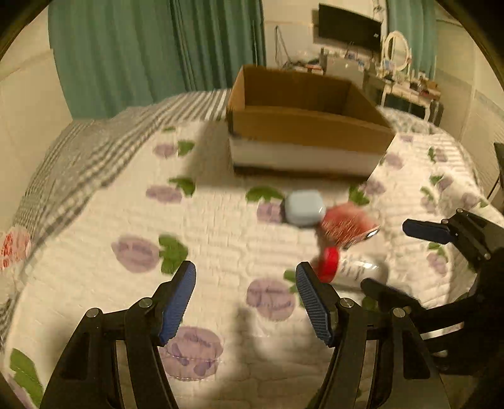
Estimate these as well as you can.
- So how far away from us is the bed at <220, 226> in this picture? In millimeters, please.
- 216 mm.
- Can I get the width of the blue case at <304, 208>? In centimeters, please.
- 5.2 cm.
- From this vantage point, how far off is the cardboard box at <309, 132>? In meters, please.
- 0.199 m.
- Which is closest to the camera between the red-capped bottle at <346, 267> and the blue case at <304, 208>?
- The red-capped bottle.
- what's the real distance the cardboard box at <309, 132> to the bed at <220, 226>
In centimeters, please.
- 14.9 cm.
